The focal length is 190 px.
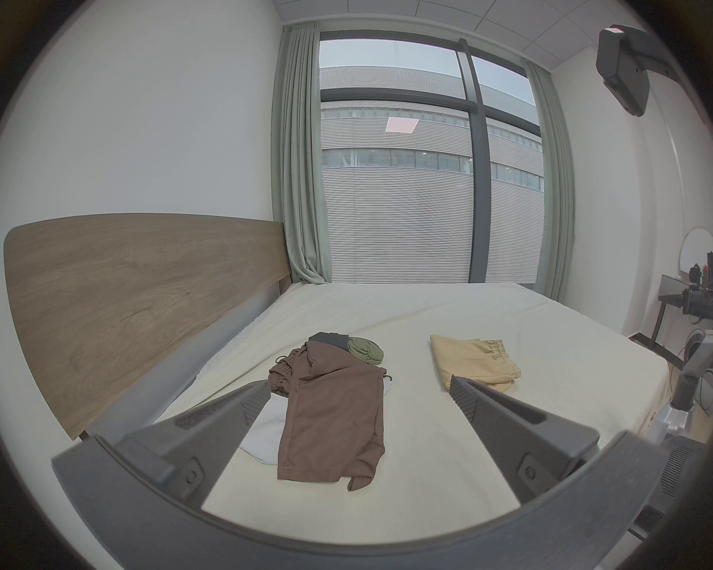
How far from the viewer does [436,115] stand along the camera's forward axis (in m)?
1.259

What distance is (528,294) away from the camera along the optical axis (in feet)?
3.780

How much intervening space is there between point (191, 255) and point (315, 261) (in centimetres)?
94.0

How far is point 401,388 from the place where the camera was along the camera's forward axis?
0.470m

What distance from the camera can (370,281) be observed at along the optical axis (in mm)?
1608

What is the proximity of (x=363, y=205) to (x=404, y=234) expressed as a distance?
1.332 ft

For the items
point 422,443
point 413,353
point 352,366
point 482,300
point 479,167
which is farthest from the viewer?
point 479,167

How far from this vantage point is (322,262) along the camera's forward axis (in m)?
1.434

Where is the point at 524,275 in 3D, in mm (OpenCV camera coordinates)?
(1650, -102, 1511)

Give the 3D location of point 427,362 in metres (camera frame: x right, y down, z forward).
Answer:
(0.225, 0.242, 0.562)

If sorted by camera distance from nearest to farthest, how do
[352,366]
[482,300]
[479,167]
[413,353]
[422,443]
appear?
[422,443] → [352,366] → [413,353] → [482,300] → [479,167]

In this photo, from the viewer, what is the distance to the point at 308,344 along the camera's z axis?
1.804 feet

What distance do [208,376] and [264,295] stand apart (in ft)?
2.076

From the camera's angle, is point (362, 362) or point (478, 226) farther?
point (478, 226)

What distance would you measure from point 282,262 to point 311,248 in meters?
0.231

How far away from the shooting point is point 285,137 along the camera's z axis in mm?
1111

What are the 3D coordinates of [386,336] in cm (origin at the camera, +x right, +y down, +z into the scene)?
(11.7, 19.4, 72.6)

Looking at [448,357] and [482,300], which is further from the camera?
[482,300]

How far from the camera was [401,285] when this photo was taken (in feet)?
4.693

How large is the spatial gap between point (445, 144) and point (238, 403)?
197.6 centimetres

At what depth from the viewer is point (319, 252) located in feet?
4.570

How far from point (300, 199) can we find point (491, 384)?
1407mm

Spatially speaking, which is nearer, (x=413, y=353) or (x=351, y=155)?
(x=413, y=353)
